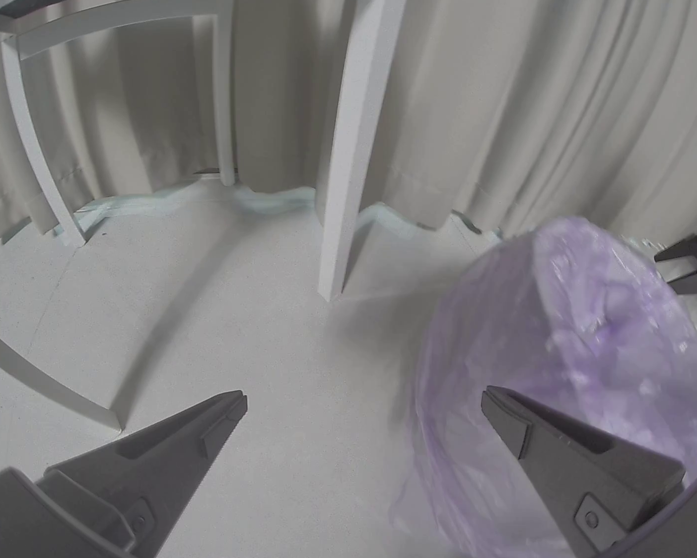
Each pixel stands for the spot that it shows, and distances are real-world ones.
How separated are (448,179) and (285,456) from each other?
0.471 m

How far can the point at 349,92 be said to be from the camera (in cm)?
16.9

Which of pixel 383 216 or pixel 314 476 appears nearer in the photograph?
pixel 314 476

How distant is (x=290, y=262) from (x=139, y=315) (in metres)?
0.240

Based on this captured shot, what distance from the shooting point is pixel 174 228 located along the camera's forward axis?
418 millimetres

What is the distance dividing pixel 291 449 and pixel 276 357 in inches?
4.29

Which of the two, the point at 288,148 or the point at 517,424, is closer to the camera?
the point at 517,424

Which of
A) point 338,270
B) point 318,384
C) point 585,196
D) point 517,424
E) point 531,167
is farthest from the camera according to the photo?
point 585,196

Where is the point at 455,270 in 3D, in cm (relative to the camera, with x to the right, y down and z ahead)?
(20.5, -1.6, 46.6)

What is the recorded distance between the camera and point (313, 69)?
33.8 centimetres

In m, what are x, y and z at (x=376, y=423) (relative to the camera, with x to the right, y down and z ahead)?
(0.031, 0.166, 0.273)

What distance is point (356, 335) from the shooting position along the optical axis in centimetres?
34.4

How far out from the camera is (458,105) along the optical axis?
32.9cm

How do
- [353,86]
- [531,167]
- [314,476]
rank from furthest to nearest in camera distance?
[531,167] > [314,476] > [353,86]

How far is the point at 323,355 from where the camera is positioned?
1.045ft

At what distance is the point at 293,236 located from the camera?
0.452 m

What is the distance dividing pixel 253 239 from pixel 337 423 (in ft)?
1.045

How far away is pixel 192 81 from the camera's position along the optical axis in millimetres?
356

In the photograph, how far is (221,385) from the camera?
0.893 ft

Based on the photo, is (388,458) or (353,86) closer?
(353,86)

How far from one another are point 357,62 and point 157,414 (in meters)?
0.392

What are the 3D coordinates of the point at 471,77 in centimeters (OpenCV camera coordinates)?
(18.2, -29.9, 29.2)

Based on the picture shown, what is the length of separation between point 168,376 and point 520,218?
67.7 centimetres
